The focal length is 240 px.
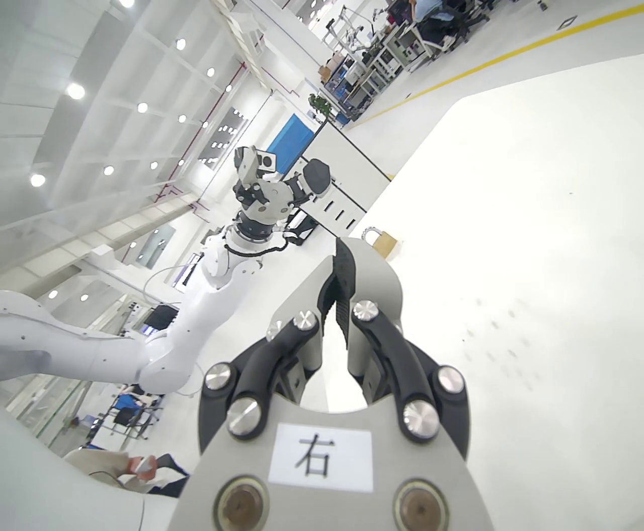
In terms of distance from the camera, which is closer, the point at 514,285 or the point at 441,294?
the point at 514,285

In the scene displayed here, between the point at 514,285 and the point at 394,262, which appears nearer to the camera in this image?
the point at 514,285

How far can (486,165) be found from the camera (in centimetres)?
32.9

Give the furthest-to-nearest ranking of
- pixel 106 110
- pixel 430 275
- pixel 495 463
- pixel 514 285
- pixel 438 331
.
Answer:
pixel 106 110
pixel 430 275
pixel 438 331
pixel 514 285
pixel 495 463

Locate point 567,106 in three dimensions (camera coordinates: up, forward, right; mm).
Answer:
(166, 262, 295)

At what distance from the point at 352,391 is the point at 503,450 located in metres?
0.18

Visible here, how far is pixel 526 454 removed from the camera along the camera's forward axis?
14.0 cm

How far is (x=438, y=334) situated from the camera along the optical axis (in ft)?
0.81

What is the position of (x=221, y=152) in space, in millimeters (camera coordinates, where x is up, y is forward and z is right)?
(2017, 5134, -2136)

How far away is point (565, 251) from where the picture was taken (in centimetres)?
19.0

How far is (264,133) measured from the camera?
208.34 inches

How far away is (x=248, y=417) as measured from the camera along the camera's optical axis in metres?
0.06

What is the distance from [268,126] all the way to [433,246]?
18.981 ft

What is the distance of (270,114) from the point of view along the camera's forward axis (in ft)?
17.35

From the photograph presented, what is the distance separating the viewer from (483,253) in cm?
25.8

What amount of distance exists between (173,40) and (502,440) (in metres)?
4.66

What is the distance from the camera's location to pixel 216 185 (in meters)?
4.99

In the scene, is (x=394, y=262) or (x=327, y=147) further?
(x=327, y=147)

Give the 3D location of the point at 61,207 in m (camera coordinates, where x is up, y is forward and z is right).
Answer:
(0.501, 2.972, -3.500)

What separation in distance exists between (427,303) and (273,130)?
19.089ft

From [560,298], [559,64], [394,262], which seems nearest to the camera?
[560,298]

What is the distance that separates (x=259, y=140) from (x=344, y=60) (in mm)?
2290

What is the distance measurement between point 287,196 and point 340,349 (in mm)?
252
